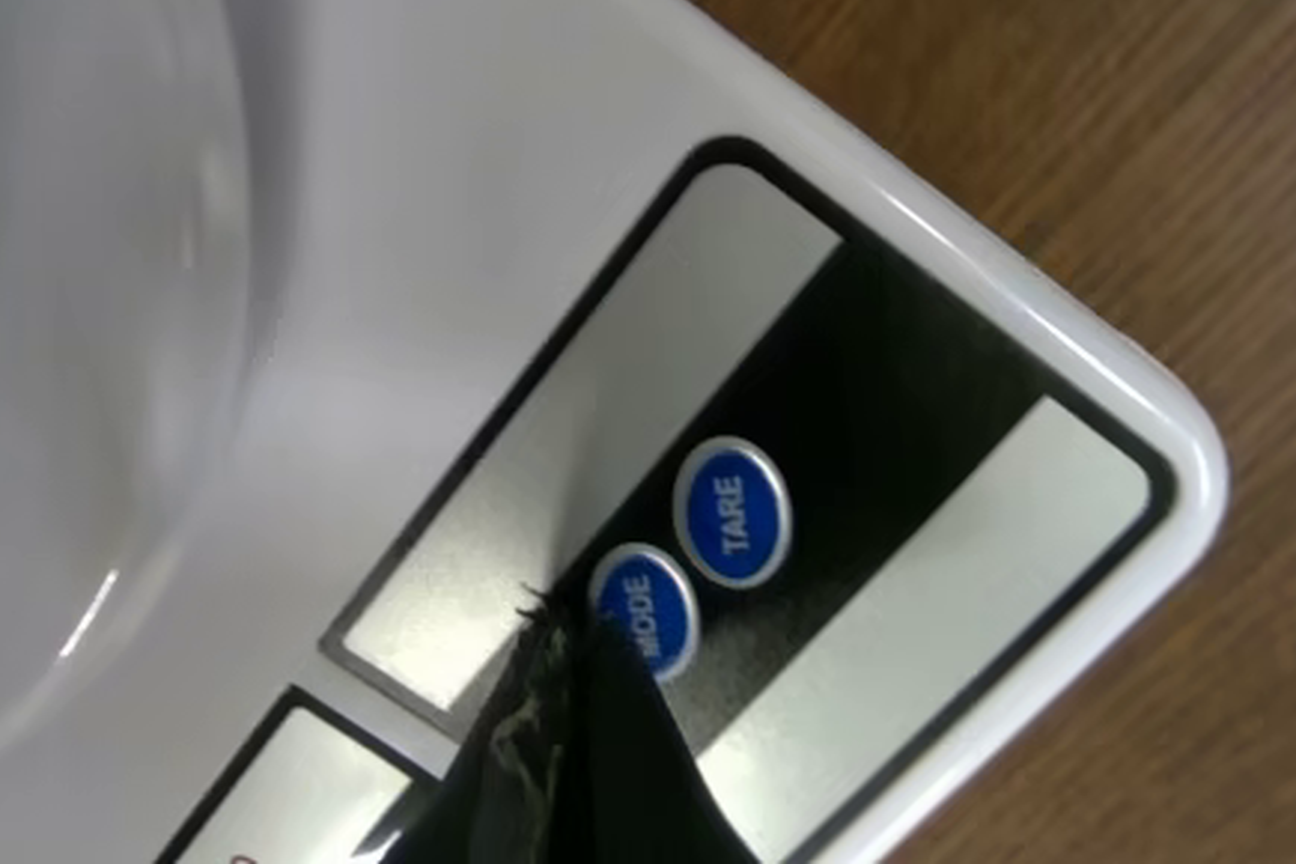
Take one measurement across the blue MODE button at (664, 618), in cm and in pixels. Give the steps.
Actual span ≈ 1.4 cm
Edge pixels: (611, 553), (696, 657)
Apparent span = √((696 - 611)² + (657 - 553)²) = 134 px
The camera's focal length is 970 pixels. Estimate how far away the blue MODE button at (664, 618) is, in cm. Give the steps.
Depth = focal length × actual span / apparent span = 970 × 1.4 / 134 = 10.1 cm
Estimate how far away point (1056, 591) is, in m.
0.091
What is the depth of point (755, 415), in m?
0.091
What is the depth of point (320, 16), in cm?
8.8
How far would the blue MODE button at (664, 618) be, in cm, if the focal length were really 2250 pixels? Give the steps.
Depth = focal length × actual span / apparent span = 2250 × 1.4 / 134 = 23.5 cm
